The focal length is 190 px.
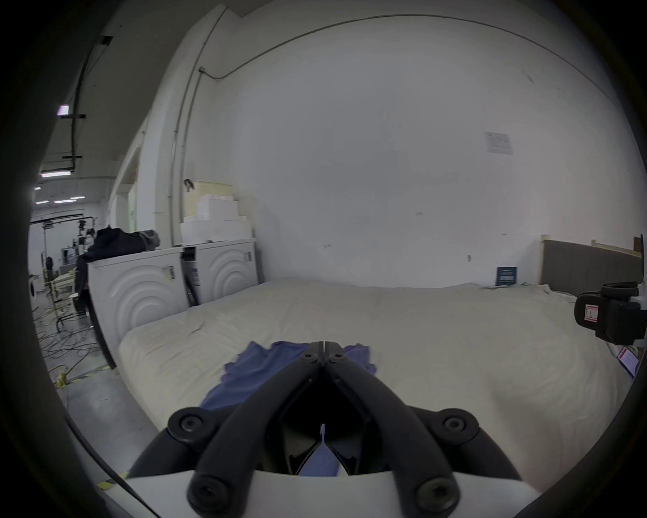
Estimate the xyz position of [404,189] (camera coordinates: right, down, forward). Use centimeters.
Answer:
(51.7, -44.6, 111.8)

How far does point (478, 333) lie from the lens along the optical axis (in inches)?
19.01

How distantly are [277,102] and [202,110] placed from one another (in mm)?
1124

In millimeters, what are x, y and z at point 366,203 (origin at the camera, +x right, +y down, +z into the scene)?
(283, -369, 1229)

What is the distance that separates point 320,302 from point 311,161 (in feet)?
3.362

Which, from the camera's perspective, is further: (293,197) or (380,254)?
(293,197)

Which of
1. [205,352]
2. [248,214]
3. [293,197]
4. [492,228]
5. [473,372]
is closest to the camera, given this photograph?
[473,372]

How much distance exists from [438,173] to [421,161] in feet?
0.447

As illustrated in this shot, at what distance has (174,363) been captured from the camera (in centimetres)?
41.2

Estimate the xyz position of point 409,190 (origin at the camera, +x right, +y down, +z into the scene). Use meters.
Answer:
(0.547, -0.437, 1.105)

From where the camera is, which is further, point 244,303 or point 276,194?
point 276,194

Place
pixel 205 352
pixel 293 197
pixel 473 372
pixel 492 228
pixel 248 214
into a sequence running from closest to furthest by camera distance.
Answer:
1. pixel 473 372
2. pixel 205 352
3. pixel 492 228
4. pixel 293 197
5. pixel 248 214

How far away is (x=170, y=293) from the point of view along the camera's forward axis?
32.24 inches

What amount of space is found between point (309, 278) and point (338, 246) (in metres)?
0.350

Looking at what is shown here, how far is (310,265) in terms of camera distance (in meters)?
1.456

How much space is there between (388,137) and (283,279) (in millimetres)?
1281

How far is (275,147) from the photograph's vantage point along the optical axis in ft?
4.677

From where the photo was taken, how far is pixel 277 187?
4.855 feet

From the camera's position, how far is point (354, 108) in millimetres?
1128

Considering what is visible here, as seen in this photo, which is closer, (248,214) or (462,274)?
(462,274)

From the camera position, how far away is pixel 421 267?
1.140 metres

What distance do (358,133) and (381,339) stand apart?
1.292 metres

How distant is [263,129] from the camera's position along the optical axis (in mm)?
1444
